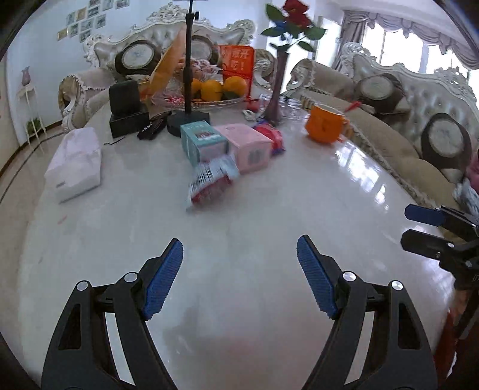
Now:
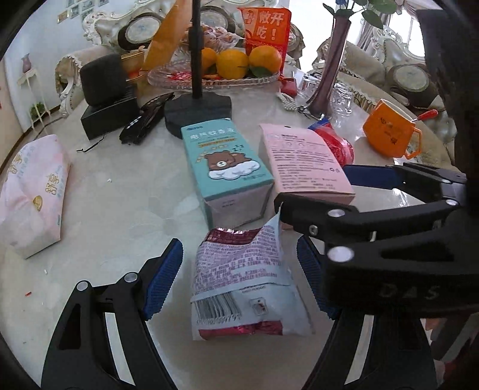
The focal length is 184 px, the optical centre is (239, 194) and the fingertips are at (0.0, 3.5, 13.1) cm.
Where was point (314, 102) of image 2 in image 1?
[268, 113]
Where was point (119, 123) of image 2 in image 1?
[136, 128]
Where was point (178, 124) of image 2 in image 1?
[177, 126]
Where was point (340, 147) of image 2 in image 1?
[274, 134]
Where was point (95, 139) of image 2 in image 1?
[118, 137]
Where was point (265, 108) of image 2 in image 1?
[233, 120]
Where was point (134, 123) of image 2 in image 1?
[147, 128]
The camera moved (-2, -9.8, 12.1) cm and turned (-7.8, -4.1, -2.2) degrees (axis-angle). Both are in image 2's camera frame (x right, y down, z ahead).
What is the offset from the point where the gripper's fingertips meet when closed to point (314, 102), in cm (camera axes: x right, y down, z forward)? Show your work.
Same point in image 1: (268, 113)
Lens distortion: too large to triangulate
Depth by eye ≈ 26.7 cm
Right of the camera ≈ 12.9 cm
Down from the camera ≈ -15.7 cm
From the fingertips = (right, down, depth) - fingertips = (12.9, -15.7, 26.7) - (0.0, 3.5, 13.1) = (12.9, -19.2, 13.6) cm
Would the fingertips close on that exact spot? no
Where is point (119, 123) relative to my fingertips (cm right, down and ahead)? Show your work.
Same point in image 1: (136, 128)
Lens distortion: too large to triangulate
Depth by eye ≈ 22.0 cm
Right of the camera ≈ -18.2 cm
Down from the camera ≈ -10.8 cm
From the fingertips = (right, down, depth) - fingertips = (-18.2, -10.8, 22.0) - (0.0, 3.5, 13.1) = (-18.2, -14.3, 8.9) cm
Would the fingertips close on that exact spot? no
